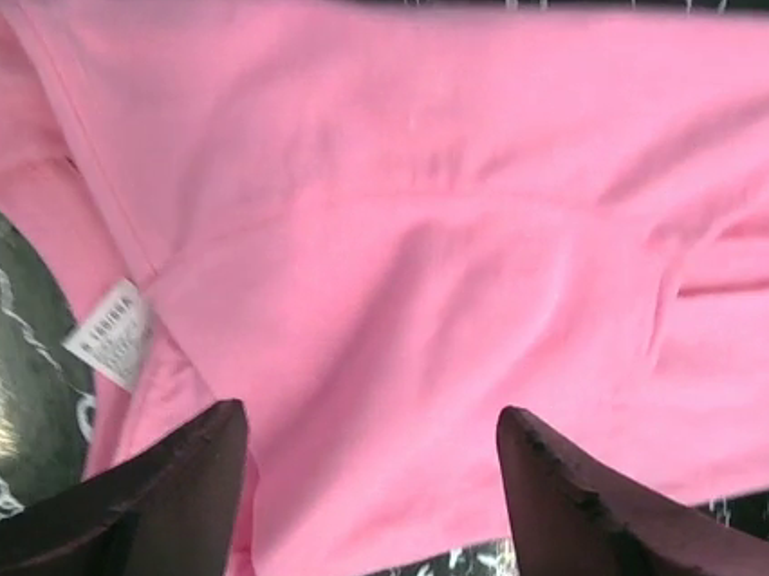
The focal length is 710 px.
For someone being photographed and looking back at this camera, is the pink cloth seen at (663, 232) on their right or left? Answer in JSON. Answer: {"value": "left"}
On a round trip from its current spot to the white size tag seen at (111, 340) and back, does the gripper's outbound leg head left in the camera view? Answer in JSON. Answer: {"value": "yes"}
